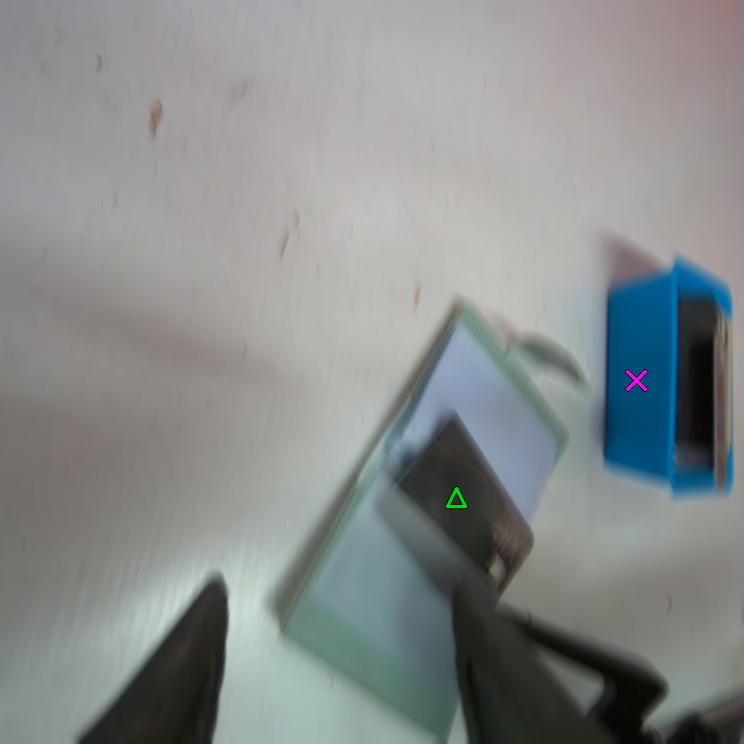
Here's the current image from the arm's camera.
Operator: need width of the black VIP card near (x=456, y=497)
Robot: 3.7 cm
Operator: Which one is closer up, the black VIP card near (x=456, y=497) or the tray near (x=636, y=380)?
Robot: The black VIP card
